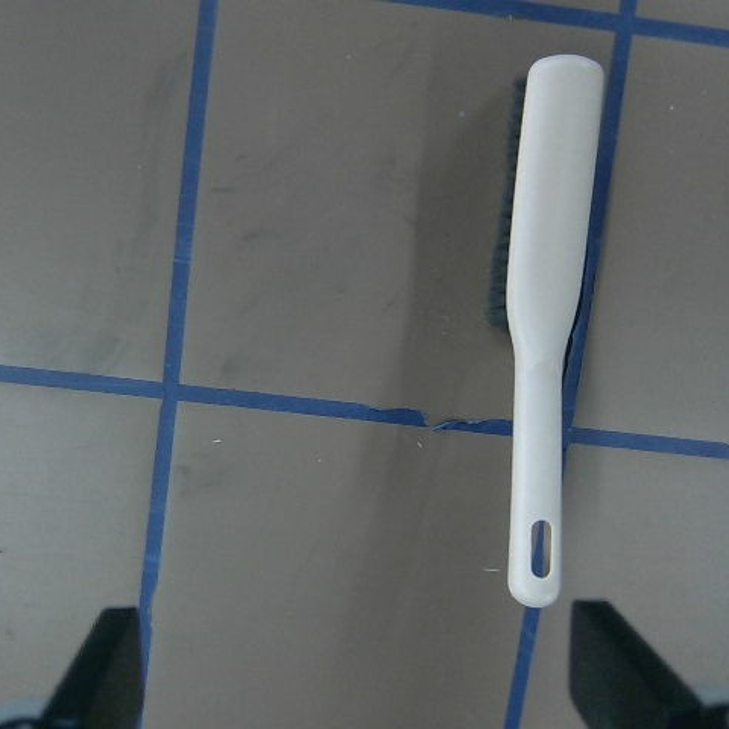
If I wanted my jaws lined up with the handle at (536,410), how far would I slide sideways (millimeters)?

right: 108 mm

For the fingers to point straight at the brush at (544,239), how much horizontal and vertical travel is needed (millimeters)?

right: 112 mm, then up: 104 mm

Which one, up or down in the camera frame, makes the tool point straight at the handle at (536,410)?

up

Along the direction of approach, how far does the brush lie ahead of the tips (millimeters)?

209 mm

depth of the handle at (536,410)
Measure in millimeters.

358 mm

